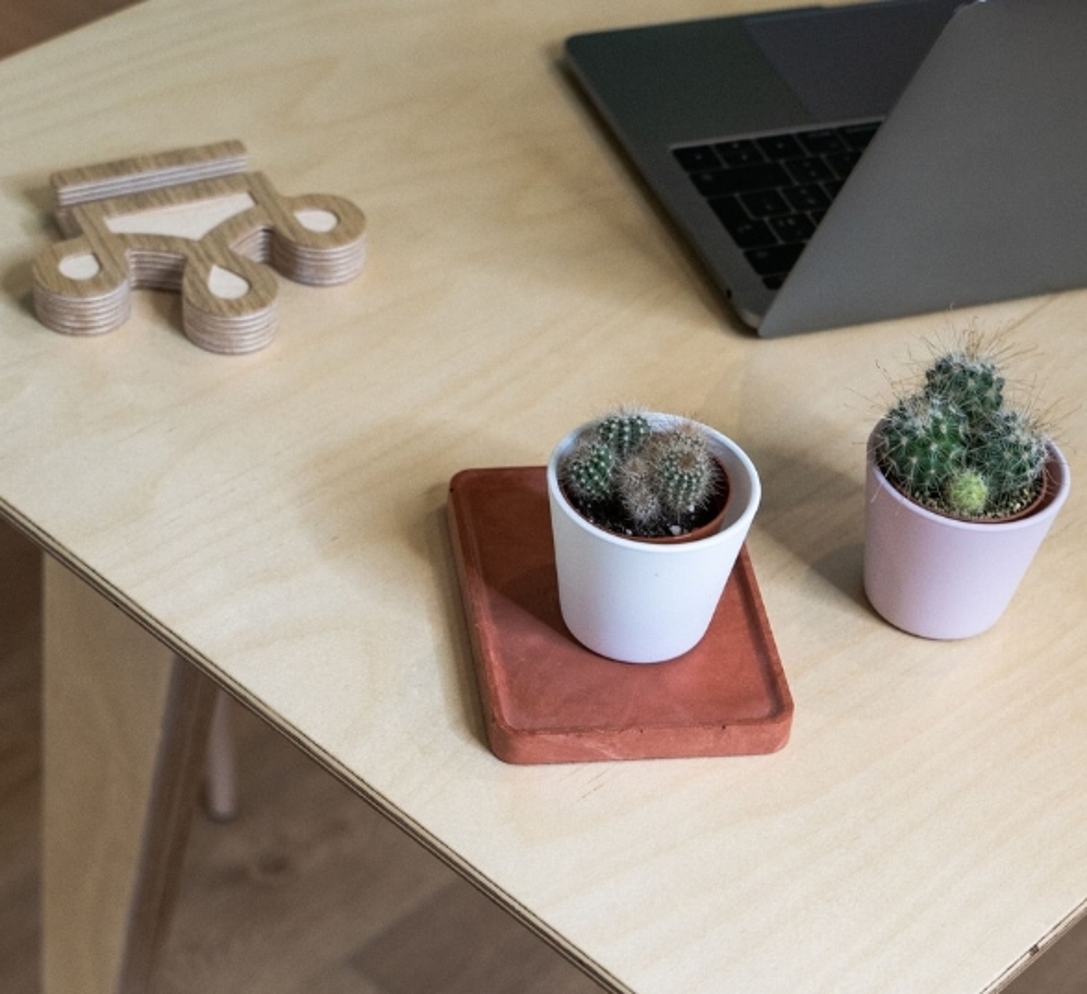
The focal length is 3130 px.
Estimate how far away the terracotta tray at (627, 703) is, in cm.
122.3
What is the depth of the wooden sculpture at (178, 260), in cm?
137.9
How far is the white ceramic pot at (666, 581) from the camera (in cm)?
120.6
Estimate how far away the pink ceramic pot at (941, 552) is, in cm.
123.5
